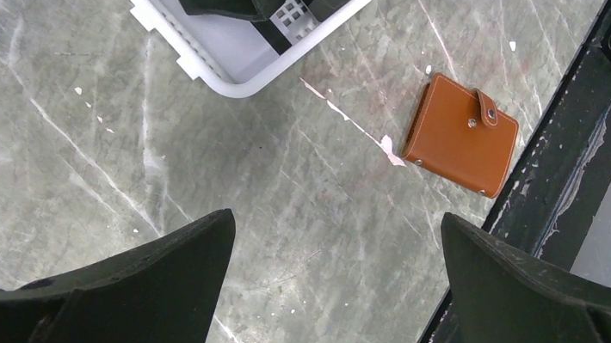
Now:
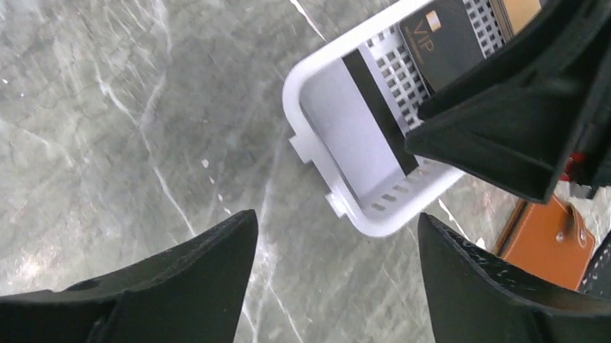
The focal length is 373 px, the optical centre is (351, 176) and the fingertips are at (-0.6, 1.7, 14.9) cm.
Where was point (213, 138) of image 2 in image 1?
[81, 68]
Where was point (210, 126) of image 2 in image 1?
[75, 58]
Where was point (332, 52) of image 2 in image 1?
out of view
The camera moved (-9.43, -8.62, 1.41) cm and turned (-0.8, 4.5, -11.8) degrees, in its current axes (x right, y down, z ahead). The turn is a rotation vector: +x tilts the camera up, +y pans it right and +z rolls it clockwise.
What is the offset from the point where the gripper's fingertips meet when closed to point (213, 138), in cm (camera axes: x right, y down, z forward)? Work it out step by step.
Match in image 1: (81, 68)
Lens distortion: small
With the camera's turn undone = (81, 68) rotated by (0.8, -4.5, 11.8) degrees = (63, -4)
Disparity in x = 63 − 213 = -150 px
Pixels from centre = 63 − 351 = -288 px
Depth = (focal length × move right − pixels from centre × move ahead) ÷ disparity = (373 × (-9.43) − (-288) × 1.41) ÷ (-150) = (-3517.39 − (-406.08)) ÷ (-150) = -3111.31 ÷ (-150) = 20.7 cm
Right of the camera = (x − centre x) × depth ÷ focal length = (213 − 351) × 20.7 ÷ 373 = -7.7 cm
Down from the camera = (y − centre y) × depth ÷ focal length = (138 − 176) × 20.7 ÷ 373 = -2.1 cm
From the fingertips = (right, down, depth) − fingertips = (-7.7, -2.1, 20.7) − (-0.6, 1.7, 14.9) = (-7.1, -3.8, 5.8) cm
If I closed now, would that point be between the fingertips? no
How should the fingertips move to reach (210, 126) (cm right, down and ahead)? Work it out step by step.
Match in image 1: (75, 58)
Lens distortion: small
With the camera's turn undone = (75, 58) rotated by (0.8, -4.5, 11.8) degrees = (59, -16)
Disparity in x = 59 − 210 = -151 px
Pixels from centre = 59 − 351 = -292 px
Depth = (focal length × move right − pixels from centre × move ahead) ÷ disparity = (373 × (-9.43) − (-292) × 1.41) ÷ (-151) = (-3517.39 − (-411.72)) ÷ (-151) = -3105.67 ÷ (-151) = 20.6 cm
Right of the camera = (x − centre x) × depth ÷ focal length = (210 − 351) × 20.6 ÷ 373 = -7.8 cm
Down from the camera = (y − centre y) × depth ÷ focal length = (126 − 176) × 20.6 ÷ 373 = -2.8 cm
From the fingertips = (right, down, depth) − fingertips = (-7.8, -2.8, 20.6) − (-0.6, 1.7, 14.9) = (-7.2, -4.5, 5.7) cm
If I closed now, would that point be between the fingertips? no
